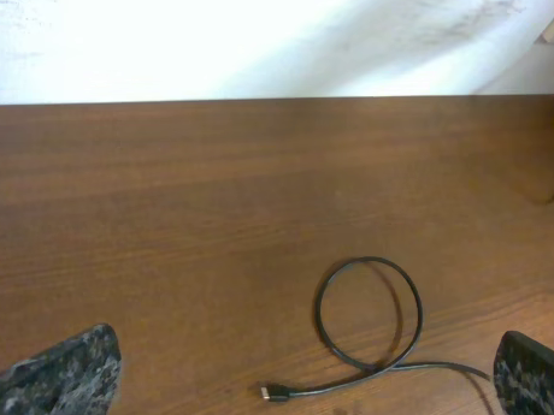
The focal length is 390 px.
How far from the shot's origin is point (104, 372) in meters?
0.09

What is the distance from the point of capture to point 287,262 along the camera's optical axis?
463mm

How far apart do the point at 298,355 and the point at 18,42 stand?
45.3cm

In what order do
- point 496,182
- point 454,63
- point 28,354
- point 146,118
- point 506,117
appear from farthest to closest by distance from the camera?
1. point 506,117
2. point 454,63
3. point 496,182
4. point 146,118
5. point 28,354

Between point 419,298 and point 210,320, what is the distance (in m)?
0.25

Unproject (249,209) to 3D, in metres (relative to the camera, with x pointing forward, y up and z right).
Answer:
(0.495, -0.003, -0.033)

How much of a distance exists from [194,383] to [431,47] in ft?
2.00

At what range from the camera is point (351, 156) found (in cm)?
59.1

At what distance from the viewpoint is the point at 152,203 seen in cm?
47.2

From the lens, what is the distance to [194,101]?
0.58 meters

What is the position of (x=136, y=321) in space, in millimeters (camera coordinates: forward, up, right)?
(392, -111, -135)

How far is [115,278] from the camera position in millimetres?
412

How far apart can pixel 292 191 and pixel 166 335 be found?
0.777ft

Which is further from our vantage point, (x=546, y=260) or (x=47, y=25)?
(x=546, y=260)

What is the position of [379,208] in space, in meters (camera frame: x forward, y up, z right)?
(0.544, -0.002, 0.146)

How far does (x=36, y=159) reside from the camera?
473 millimetres

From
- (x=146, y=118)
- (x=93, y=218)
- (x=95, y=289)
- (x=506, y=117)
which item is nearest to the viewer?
(x=95, y=289)

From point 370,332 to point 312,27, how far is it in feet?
1.35

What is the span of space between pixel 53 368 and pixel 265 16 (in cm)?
51.5

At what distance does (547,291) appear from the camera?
52.2cm

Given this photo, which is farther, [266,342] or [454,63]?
[454,63]

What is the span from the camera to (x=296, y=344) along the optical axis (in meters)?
0.41

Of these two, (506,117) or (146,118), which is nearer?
(146,118)
